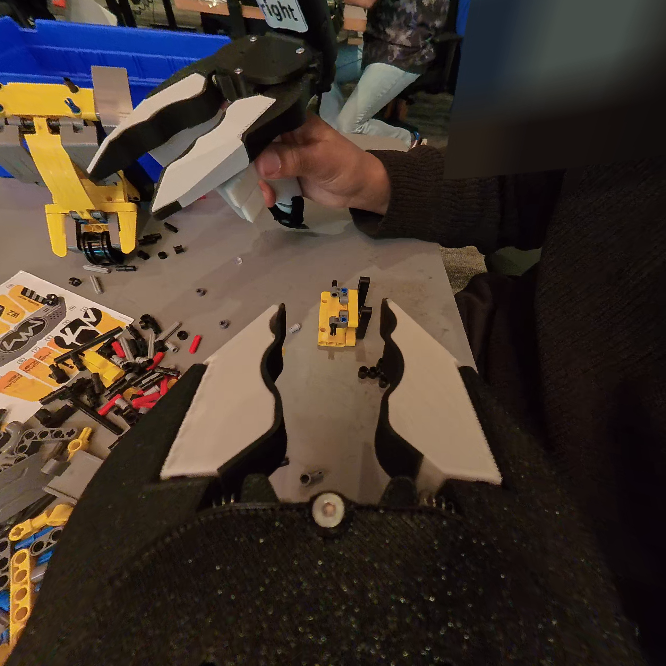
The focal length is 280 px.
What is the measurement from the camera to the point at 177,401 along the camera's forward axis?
79 mm

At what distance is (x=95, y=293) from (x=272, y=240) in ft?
0.56

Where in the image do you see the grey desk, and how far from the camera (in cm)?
(324, 414), 20.5 cm

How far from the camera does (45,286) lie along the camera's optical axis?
24.9 cm

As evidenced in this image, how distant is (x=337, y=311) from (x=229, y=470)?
0.637 feet

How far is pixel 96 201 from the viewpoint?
24.9 centimetres

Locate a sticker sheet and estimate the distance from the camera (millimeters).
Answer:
(39, 331), 224 millimeters

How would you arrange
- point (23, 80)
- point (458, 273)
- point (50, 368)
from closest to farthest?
point (50, 368)
point (23, 80)
point (458, 273)

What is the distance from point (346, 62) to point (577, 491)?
80.92 inches

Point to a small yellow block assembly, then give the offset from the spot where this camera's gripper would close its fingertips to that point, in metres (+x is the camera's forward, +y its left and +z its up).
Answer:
[340,319], offset (0.073, -0.006, -0.003)

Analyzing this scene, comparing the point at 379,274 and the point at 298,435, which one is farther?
the point at 379,274

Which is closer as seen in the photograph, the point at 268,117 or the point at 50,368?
the point at 268,117

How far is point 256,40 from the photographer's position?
19.9cm

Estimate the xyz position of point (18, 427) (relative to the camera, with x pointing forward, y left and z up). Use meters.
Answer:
(0.177, 0.199, -0.060)

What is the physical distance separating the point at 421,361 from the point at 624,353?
0.20 meters

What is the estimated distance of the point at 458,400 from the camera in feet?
0.26

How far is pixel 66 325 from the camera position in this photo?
0.749 ft

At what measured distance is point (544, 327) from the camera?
242 millimetres

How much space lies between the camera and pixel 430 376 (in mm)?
89

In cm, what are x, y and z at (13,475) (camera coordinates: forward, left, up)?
(15.3, 17.5, -7.8)
